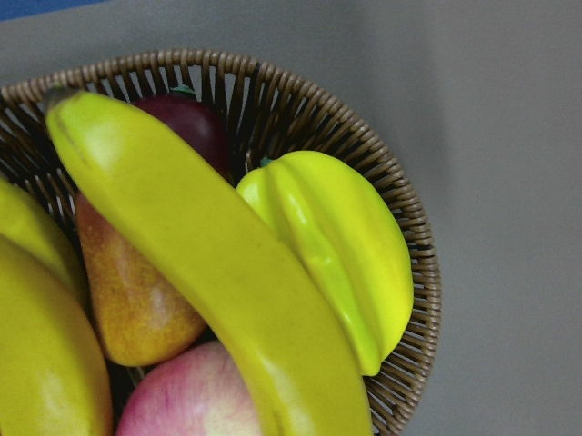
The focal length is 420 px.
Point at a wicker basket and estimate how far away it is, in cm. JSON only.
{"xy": [272, 99], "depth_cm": 18.7}
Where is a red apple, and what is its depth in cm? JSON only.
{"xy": [196, 396], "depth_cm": 16.4}
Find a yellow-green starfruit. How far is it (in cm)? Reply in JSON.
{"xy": [336, 237], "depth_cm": 16.3}
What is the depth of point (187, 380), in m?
0.168
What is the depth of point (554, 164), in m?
0.238
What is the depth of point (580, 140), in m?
0.236
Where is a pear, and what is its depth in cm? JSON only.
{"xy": [126, 299], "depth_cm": 16.6}
